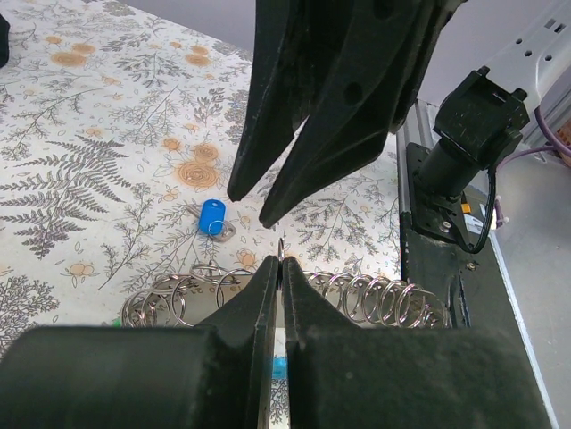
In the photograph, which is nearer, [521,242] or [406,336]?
[406,336]

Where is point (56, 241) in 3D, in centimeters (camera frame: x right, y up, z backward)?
(-18.2, -1.8, -27.1)

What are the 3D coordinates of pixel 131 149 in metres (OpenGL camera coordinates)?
(-0.166, 0.073, -0.367)

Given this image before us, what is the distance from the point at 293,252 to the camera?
332 mm

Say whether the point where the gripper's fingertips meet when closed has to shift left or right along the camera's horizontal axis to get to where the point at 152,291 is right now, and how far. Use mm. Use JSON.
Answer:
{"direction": "left", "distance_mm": 97}

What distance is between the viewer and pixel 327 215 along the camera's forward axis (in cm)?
38.3

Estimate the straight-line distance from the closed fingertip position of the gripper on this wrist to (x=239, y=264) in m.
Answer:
0.16

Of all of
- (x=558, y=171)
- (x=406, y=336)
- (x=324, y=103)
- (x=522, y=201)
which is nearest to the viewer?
(x=406, y=336)

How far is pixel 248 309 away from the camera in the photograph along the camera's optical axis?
8.9 centimetres

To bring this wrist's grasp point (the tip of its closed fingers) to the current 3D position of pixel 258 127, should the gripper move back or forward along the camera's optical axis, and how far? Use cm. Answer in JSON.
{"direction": "forward", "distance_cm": 2.1}

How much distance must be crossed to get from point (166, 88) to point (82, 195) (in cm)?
22.6

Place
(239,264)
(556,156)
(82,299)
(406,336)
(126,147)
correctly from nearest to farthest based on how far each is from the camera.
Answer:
(406,336) < (82,299) < (239,264) < (126,147) < (556,156)

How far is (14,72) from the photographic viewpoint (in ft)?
1.31

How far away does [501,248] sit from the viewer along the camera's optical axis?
0.42 metres

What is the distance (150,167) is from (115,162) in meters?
0.03

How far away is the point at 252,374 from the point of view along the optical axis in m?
0.05

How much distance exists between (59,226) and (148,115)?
0.19 m

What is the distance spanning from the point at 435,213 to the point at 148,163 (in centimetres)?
33.9

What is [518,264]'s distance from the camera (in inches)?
16.33

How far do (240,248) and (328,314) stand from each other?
239 millimetres

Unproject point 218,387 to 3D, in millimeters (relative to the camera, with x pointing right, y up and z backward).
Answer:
(-8, -19, -39)

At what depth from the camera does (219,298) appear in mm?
273

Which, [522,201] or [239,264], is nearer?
[239,264]

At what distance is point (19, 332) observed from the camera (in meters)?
0.22

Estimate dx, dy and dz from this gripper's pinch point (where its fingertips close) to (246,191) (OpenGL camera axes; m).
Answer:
(-0.019, 0.034, -0.048)

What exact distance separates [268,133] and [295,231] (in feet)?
0.60

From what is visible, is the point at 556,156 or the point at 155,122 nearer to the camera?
the point at 155,122
